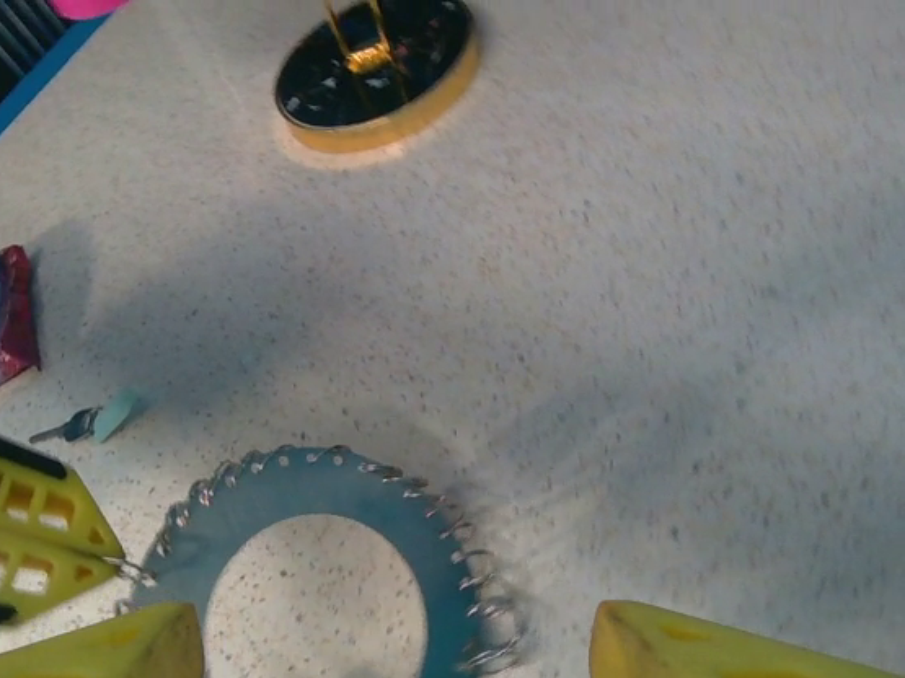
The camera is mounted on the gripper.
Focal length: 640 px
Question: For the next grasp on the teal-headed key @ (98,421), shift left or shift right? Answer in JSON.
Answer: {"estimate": "left"}

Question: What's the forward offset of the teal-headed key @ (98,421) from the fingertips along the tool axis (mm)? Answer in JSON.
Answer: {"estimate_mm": 286}

